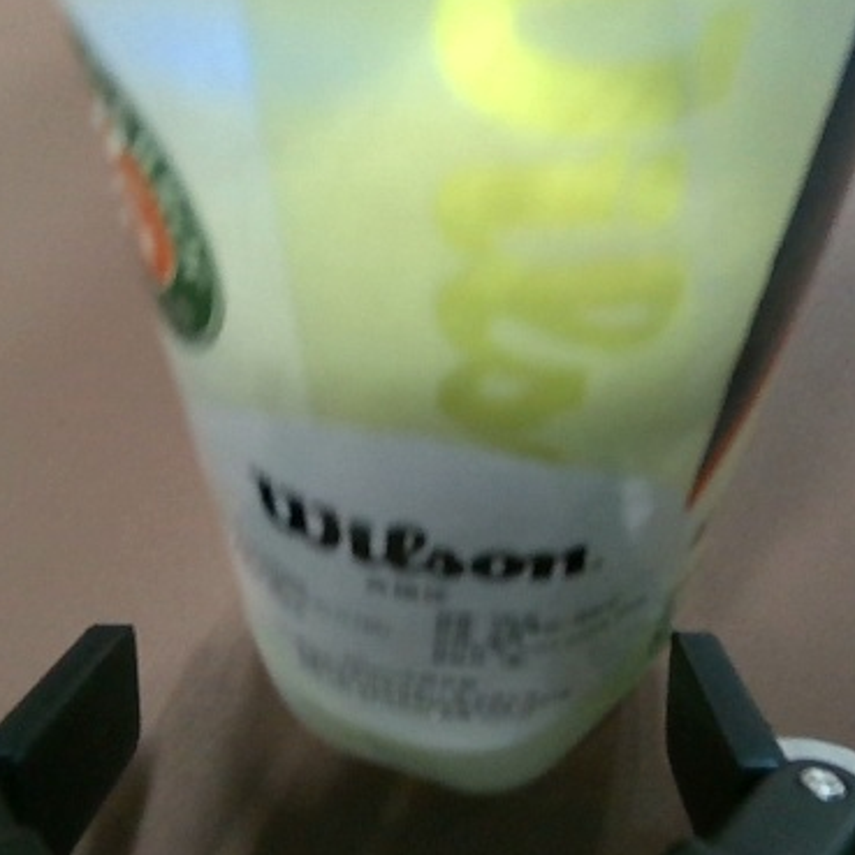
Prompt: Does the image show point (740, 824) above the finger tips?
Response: No

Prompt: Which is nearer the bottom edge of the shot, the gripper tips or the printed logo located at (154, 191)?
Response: The gripper tips

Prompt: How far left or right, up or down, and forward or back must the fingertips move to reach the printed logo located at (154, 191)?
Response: Left 0.018 m / up 0.084 m / back 0.075 m

